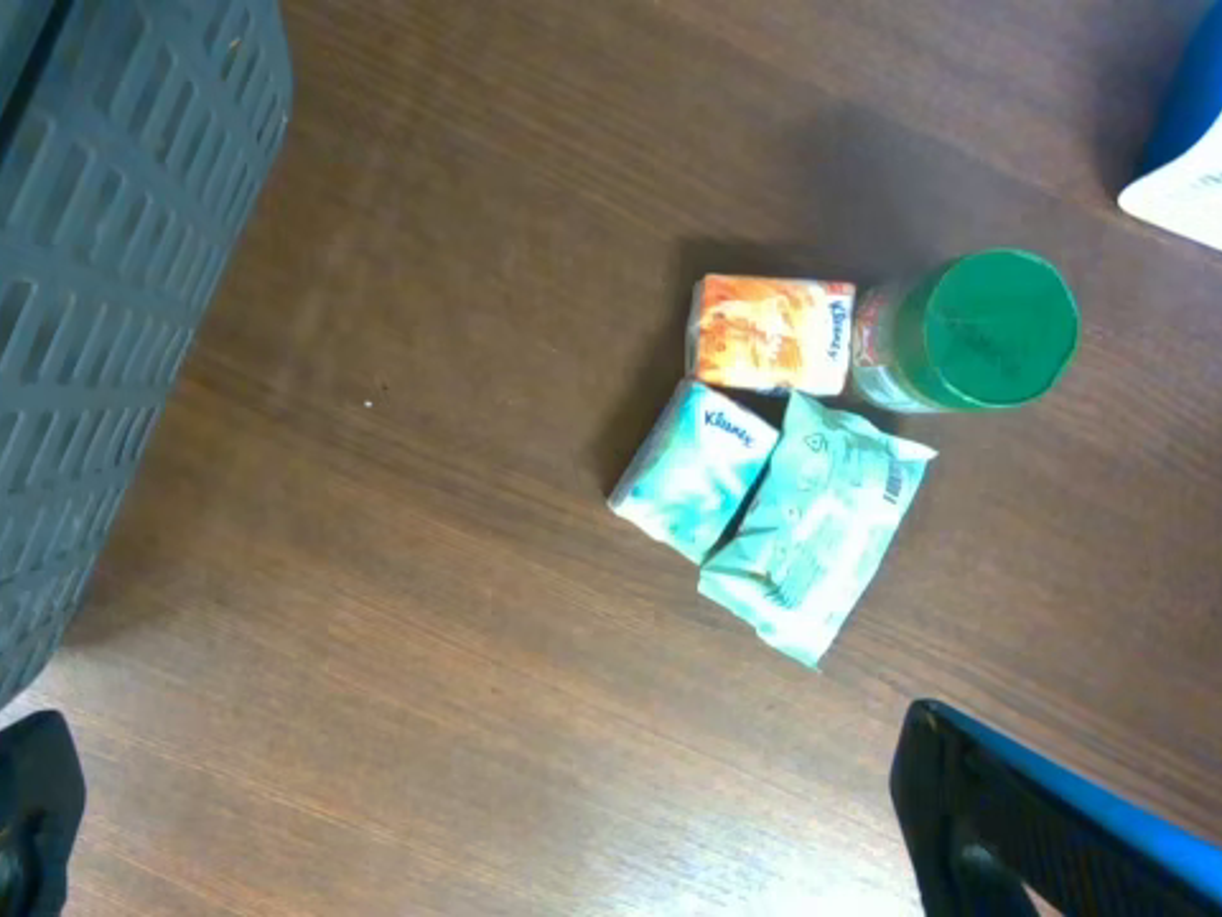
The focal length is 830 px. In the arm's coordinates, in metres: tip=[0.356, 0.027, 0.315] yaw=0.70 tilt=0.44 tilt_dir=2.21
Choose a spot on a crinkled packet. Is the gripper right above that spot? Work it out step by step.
Crinkled packet: at (787, 574)
Going straight down, the gripper lands at: (472, 518)
Offset right in the image ≈ 0.147 m
Offset up in the image ≈ -0.022 m
Image right, in the arm's axes = (cos(yaw), sin(yaw)) = (cos(0.70), sin(0.70)) = (0.765, 0.644)
Image up, in the arm's axes = (-sin(yaw), cos(yaw)) = (-0.644, 0.765)
Move = offset right × image right + offset up × image up = 0.147 × (0.765, 0.644) + (-0.022) × (-0.644, 0.765) = (0.127, 0.078) m
Goal = tip + move = (0.356, 0.027) + (0.127, 0.078) = (0.483, 0.105) m
Length of the move = √(0.127² + 0.078²) = 0.149 m
Lined up (within 0.02 m)? 0.149 ≥ 0.02, so no
